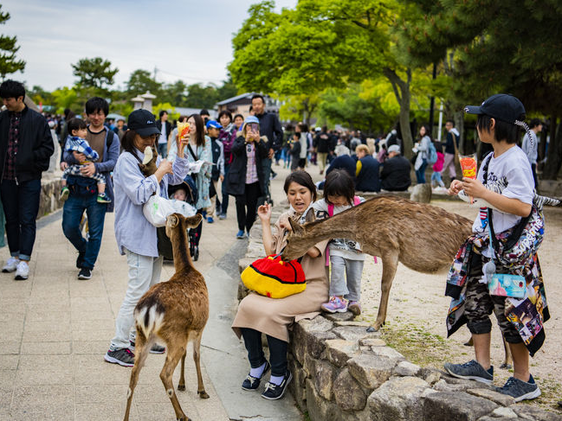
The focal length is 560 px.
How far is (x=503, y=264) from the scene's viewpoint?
11.3ft

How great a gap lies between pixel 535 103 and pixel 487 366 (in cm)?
1216

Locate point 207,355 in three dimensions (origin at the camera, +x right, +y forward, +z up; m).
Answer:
(-0.68, 5.15, -1.35)

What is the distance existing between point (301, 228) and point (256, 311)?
75 cm

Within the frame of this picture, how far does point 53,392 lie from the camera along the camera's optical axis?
405 centimetres

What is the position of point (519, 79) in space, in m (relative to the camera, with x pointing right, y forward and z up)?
(5.25, 12.37, 2.89)

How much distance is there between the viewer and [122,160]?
4.45 meters

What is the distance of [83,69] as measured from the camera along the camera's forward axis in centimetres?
6221

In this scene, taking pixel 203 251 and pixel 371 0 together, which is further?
pixel 371 0

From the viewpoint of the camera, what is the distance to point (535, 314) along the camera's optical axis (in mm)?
3415

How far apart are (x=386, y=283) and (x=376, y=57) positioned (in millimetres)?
16008

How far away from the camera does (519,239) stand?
11.1 feet

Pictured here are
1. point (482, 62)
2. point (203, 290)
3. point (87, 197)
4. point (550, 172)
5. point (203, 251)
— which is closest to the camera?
point (203, 290)

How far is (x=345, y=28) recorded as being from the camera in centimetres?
1971

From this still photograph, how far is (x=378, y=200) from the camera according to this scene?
14.7 feet

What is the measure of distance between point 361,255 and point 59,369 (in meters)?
2.69

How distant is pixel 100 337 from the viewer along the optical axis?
16.9ft

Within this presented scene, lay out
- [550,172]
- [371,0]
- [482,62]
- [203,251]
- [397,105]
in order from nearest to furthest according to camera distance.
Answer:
[203,251]
[482,62]
[371,0]
[550,172]
[397,105]

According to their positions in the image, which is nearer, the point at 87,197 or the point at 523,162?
the point at 523,162

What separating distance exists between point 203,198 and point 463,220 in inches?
229

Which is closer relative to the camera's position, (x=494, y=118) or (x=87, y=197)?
(x=494, y=118)

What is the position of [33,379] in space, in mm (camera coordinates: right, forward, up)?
(-1883, 4200, -1290)

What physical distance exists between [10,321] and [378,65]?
1664 centimetres
